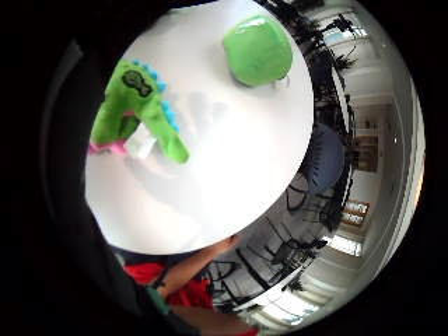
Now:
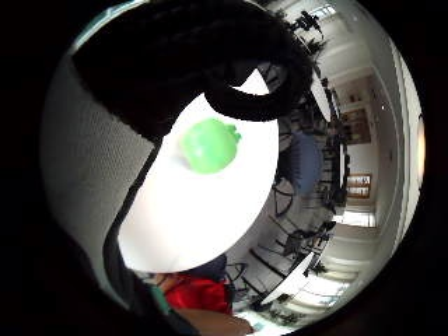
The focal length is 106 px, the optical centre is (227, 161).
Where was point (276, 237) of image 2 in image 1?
[267, 242]
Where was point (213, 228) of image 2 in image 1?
[218, 181]
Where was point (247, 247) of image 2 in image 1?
[236, 245]
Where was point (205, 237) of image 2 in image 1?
[198, 192]
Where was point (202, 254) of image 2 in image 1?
[183, 227]
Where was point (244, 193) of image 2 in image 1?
[275, 143]
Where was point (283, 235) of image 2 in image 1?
[276, 241]
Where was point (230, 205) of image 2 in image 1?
[254, 149]
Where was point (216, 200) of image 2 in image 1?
[236, 129]
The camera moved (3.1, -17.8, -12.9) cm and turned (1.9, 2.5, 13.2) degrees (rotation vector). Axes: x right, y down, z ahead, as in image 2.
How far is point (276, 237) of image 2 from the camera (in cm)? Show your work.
Match in image 1: (267, 242)
Lens distortion: too large to triangulate
Depth ≈ 184.9 cm
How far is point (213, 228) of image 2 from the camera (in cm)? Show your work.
Match in image 1: (218, 181)
Lens distortion: too large to triangulate
Depth ≈ 31.2 cm
